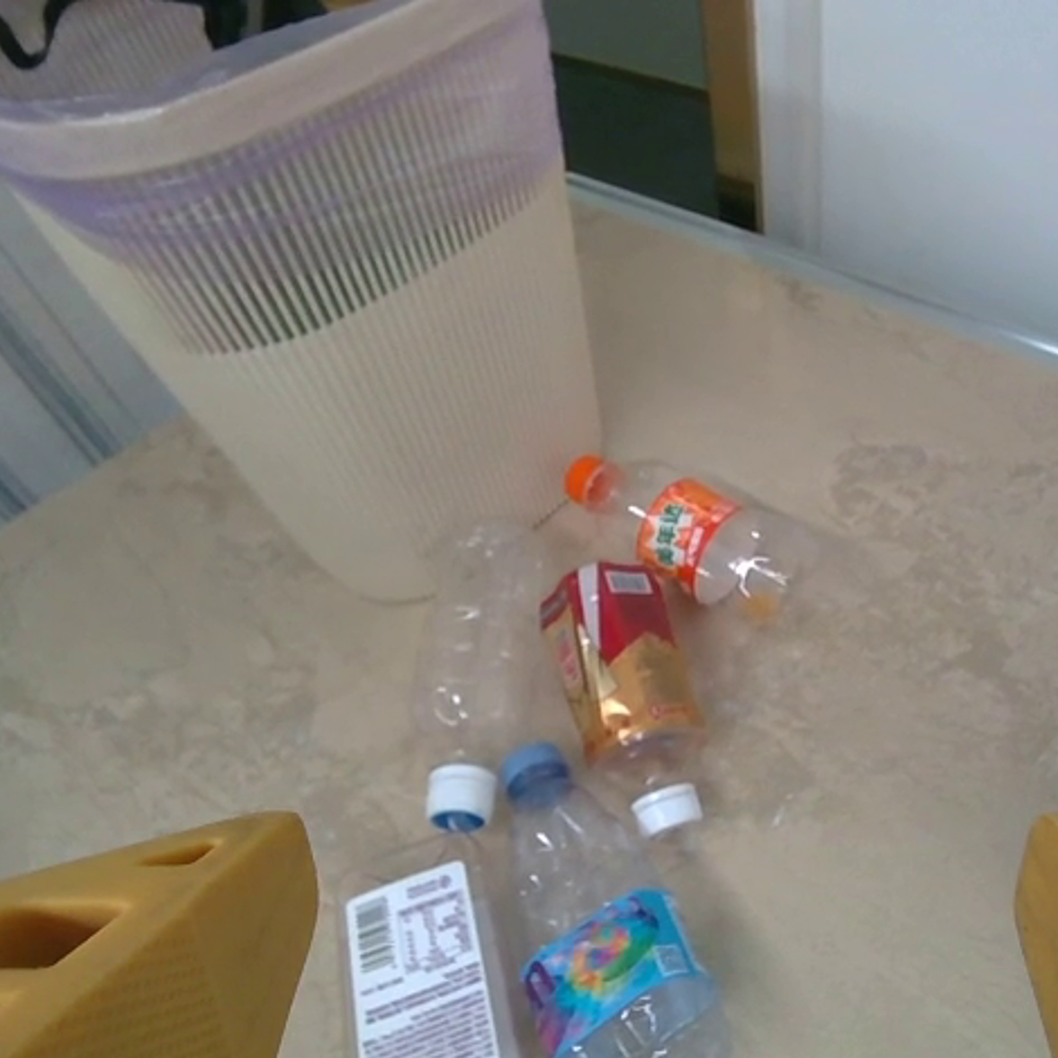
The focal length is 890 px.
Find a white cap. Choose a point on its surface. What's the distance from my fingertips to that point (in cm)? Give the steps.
Where the fingertips would meet: pixel (665, 854), depth ≈ 9.4 cm
White cap: pixel (667, 809), depth ≈ 39.7 cm
Forward = object depth − fingertip depth = 39.7 − 9.4 = 30.3 cm
Right of the fingertips ≈ 0.3 cm
Down from the fingertips ≈ 8.9 cm
Total distance = √(forward² + right² + down²) = √(30.3² + 0.3² + 8.9²) = 31.6 cm
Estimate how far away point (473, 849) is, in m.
0.39
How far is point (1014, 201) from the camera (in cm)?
65.0
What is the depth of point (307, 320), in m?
0.38
